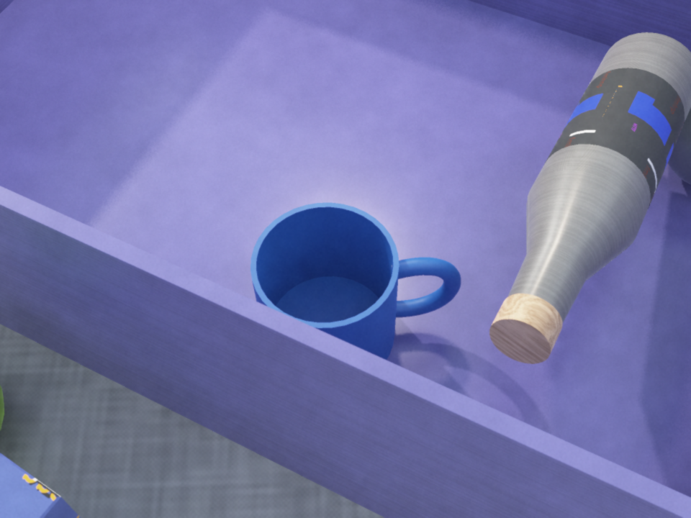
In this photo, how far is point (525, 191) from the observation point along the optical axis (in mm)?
579

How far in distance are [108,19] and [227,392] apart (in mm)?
377

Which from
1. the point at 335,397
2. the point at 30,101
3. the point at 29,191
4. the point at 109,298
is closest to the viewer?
the point at 335,397

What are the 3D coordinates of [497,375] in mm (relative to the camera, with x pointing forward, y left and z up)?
(507, -88, -68)

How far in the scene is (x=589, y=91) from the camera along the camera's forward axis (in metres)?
0.505

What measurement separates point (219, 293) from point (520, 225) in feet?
0.901

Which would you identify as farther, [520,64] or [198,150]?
[520,64]

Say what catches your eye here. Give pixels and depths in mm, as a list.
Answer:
- bottle (595, 186): 437 mm

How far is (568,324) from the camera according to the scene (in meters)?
0.525

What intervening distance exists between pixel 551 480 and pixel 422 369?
19.0 centimetres

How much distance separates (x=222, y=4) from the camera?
2.240ft

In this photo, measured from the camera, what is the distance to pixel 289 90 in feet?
2.074

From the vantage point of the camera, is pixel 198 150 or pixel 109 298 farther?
pixel 198 150

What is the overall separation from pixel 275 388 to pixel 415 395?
3.50 inches

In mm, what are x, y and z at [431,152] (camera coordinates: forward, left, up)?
(599, -59, 73)

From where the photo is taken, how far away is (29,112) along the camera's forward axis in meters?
0.625

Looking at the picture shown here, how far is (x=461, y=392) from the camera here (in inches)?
19.76

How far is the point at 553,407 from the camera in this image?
496mm
